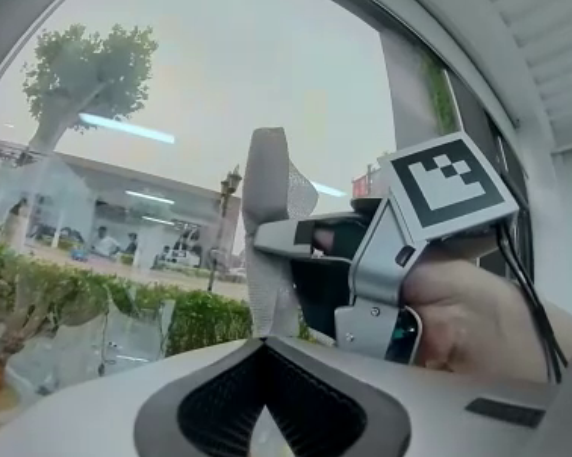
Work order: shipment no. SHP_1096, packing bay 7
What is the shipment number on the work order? The shipment number is SHP_1096.
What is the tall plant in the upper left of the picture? A tree
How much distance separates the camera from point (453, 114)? 39.6 in
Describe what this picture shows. A hand-held gripper device with a black-and-white marker holds a piece of grey fabric up in front of a large window, with greenery and a building visible in the glass.
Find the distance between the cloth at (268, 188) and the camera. 7.8 in
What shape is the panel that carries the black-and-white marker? The panel is roughly square.
